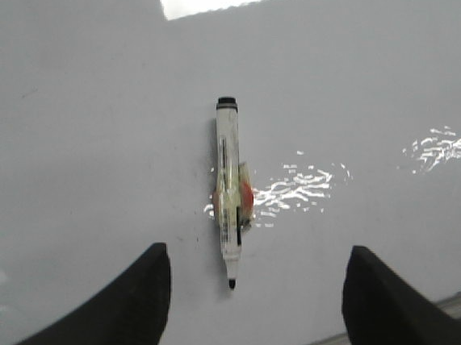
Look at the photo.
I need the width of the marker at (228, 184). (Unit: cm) Probably around 1.6 centimeters.
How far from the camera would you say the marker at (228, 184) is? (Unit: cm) Around 27.0 centimeters.
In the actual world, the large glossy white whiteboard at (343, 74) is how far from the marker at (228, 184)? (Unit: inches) Roughly 5.0 inches.
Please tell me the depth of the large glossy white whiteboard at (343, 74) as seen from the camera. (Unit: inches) Looks like 12.3 inches.
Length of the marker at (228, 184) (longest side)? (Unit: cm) It measures roughly 13.2 centimeters.
